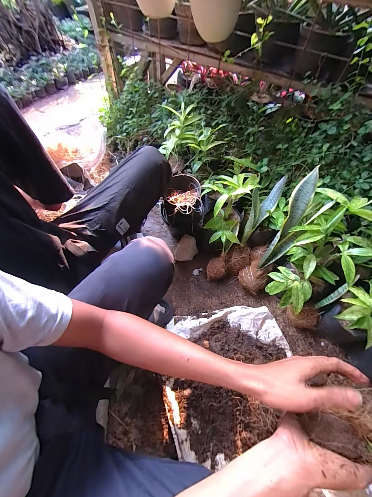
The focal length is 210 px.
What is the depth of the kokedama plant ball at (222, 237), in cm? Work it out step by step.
Endpoints: (221, 209), (219, 279)
True size ≈ 27.3 cm
Size in pixels = √((221 − 219)² + (279 − 209)²) = 70 px
Depth = focal length × true size / size in pixels = 210 × 27.3 / 70 = 81.9 cm
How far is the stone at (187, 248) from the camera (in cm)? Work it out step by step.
Endpoints: (185, 234), (185, 261)
True size ≈ 11.6 cm
Size in pixels = 261 − 234 = 27 px
Depth = focal length × true size / size in pixels = 210 × 11.6 / 27 = 90.2 cm
